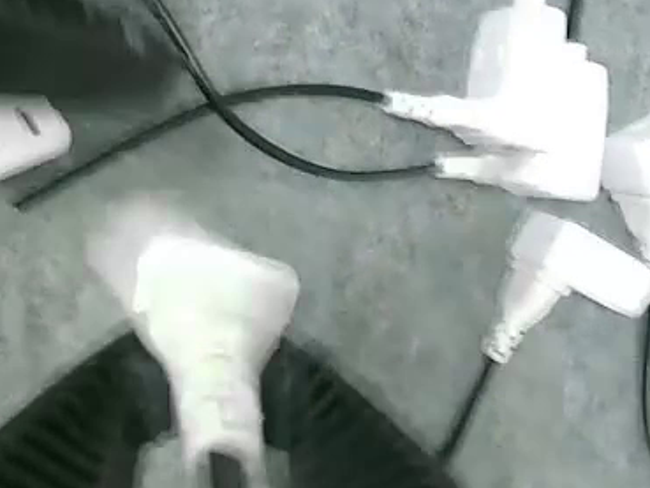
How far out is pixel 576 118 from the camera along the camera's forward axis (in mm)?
288

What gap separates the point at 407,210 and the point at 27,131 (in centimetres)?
14.1

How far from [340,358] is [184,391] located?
185 mm

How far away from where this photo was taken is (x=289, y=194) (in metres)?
0.275

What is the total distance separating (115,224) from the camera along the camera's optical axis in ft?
0.825

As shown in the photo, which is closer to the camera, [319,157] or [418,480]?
[418,480]

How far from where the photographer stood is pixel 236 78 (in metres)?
0.260

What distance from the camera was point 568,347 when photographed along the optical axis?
1.123 ft

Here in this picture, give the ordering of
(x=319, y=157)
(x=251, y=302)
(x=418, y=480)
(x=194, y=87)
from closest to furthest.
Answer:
(x=418, y=480)
(x=251, y=302)
(x=194, y=87)
(x=319, y=157)

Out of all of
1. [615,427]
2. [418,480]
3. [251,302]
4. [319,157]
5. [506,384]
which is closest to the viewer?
[418,480]

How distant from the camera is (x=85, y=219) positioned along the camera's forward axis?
0.811 feet

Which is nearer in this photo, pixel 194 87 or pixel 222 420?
pixel 222 420

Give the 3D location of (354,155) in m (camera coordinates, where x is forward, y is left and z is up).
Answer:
(0.283, -0.011, 0.031)

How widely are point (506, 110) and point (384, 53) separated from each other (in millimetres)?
46

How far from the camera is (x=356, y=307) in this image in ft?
0.964

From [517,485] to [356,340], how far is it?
0.342 ft

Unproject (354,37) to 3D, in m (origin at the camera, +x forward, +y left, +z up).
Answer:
(0.276, -0.010, 0.072)

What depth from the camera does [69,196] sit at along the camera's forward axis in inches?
9.60

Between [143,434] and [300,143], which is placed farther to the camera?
[300,143]

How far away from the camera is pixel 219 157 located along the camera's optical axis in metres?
0.262

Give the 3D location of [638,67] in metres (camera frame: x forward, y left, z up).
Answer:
(0.332, -0.127, 0.072)

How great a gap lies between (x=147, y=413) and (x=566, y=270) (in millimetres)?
220
